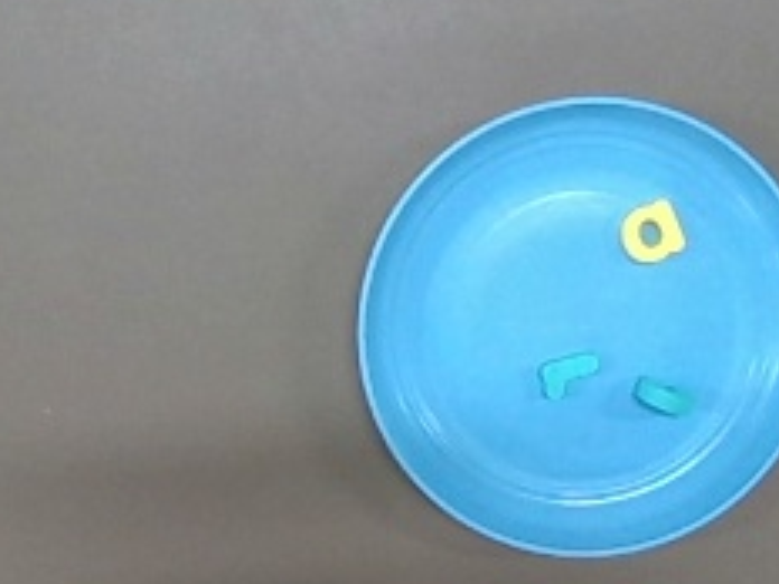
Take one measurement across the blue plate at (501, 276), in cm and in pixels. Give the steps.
True size ≈ 19.7 cm
Edge pixels: (590, 99), (590, 555)
Size in the image = 555 − 99 = 456 px
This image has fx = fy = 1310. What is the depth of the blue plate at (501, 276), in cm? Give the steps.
Depth = focal length × true size ÷ size in the image = 1310 × 19.7 ÷ 456 = 56.6 cm
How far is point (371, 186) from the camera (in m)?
0.57
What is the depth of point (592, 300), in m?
0.57
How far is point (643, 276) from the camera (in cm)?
56.5
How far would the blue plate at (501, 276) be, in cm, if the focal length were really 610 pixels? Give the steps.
Depth = focal length × true size ÷ size in the image = 610 × 19.7 ÷ 456 = 26.4 cm
